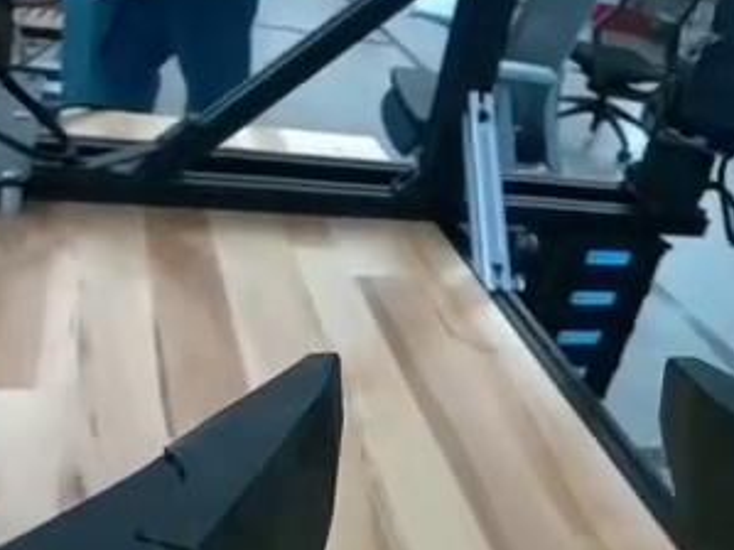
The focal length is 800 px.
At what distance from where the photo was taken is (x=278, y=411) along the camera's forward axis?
8.6 cm

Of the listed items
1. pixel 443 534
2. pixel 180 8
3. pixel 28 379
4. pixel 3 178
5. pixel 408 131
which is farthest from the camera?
pixel 408 131

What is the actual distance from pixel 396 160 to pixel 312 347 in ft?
0.941

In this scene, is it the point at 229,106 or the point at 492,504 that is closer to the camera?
the point at 492,504

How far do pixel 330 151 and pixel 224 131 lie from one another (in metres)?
0.184

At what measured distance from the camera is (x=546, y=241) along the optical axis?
689mm

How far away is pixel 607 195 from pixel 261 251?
35.8 centimetres

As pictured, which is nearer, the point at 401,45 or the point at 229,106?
the point at 229,106

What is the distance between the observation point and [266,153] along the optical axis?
0.663m

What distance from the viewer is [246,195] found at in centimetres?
60.3

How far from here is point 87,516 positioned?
6.5 centimetres

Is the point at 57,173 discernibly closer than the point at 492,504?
No

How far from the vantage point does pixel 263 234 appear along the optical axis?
580 millimetres

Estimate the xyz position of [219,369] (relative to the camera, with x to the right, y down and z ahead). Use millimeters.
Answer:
(-77, 50, 435)

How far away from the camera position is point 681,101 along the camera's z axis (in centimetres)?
67.4

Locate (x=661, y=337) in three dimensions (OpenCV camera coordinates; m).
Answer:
(0.892, 0.190, 2.336)

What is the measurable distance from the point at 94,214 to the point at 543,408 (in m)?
0.326

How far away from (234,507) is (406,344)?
1.398 ft

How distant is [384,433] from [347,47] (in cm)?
28.4

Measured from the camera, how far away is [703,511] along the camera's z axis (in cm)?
9.1

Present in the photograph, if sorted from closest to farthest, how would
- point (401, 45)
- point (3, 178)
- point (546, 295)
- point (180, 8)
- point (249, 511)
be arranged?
point (249, 511) < point (3, 178) < point (546, 295) < point (180, 8) < point (401, 45)

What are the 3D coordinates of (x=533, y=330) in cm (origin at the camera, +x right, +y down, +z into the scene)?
(11.4, 3.7, 53.3)

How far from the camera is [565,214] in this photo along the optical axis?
68.3cm
